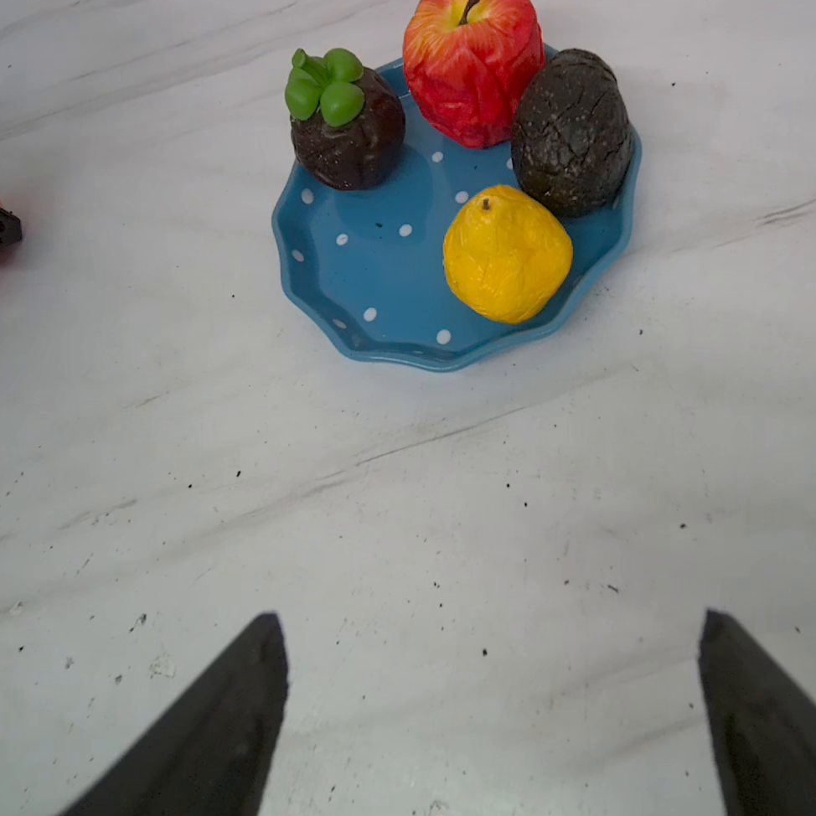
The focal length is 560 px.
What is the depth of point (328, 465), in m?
0.274
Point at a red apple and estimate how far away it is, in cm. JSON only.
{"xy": [472, 37], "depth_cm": 26.1}
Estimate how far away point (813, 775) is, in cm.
6.4
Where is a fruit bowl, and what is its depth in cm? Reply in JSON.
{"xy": [361, 243], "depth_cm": 31.1}
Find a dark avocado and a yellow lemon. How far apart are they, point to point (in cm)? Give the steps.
Dark avocado: pixel (568, 135), depth ≈ 24.2 cm
Yellow lemon: pixel (506, 243), depth ≈ 23.0 cm
Difference across the image ≈ 5.3 cm
Depth difference = 24.2 - 23.0 = 1.2 cm
Distance = √(difference across the image² + depth difference²) = √(5.3² + 1.2²) = 5.4 cm
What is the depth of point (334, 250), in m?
0.314
